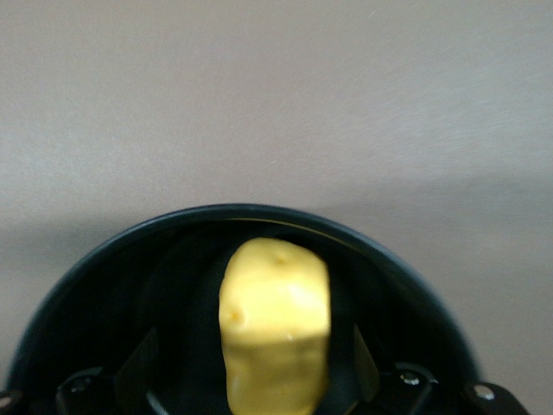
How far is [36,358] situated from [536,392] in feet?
0.870

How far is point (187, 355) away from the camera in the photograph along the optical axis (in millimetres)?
188

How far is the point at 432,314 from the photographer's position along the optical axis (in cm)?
16.9

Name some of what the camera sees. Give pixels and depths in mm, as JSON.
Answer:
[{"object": "yellow potato", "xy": [275, 324], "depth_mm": 144}, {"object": "pot", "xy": [113, 260], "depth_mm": 162}]

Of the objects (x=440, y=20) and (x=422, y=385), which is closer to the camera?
(x=422, y=385)

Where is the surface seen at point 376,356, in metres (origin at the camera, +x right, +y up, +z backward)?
(0.035, -0.053, -0.118)

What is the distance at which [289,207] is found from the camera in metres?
0.186

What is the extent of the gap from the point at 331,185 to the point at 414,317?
8.2 cm

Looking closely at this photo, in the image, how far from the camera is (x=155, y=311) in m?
0.182

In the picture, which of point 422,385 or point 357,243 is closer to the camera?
point 422,385

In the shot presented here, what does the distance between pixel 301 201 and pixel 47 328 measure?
0.136m

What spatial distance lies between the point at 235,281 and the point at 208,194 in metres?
0.066

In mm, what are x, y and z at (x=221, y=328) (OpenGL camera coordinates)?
(-25, -53, -148)

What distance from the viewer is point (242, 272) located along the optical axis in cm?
14.9

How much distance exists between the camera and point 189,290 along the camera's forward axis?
18.6 cm

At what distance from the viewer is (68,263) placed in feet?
0.654

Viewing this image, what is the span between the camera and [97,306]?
0.528 feet

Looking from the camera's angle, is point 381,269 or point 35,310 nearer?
point 381,269
